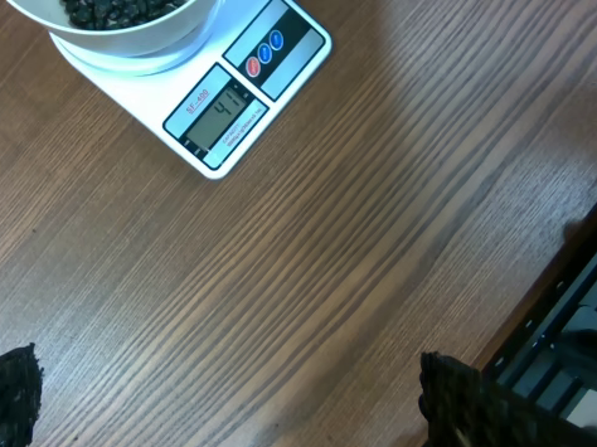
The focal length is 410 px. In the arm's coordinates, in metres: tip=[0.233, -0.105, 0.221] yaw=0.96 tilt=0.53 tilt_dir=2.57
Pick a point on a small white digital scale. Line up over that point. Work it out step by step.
Small white digital scale: at (205, 90)
Going straight down, the gripper lands at: (244, 289)
Offset right in the image: about -0.031 m
Offset up in the image: about 0.155 m
Image right, in the arm's axes = (cos(yaw), sin(yaw)) = (cos(0.96), sin(0.96)) = (0.574, 0.819)
Image up, in the arm's axes = (-sin(yaw), cos(yaw)) = (-0.819, 0.574)
Move = offset right * image right + offset up * image up = -0.031 * (0.574, 0.819) + 0.155 * (-0.819, 0.574) = (-0.145, 0.064) m
Target = tip + move = (0.233, -0.105) + (-0.145, 0.064) = (0.088, -0.041) m
Length of the move = sqrt((-0.145)^2 + 0.064^2) = 0.158 m
Lined up to begin with (within 0.02 m)? 0.158 >= 0.02, so no
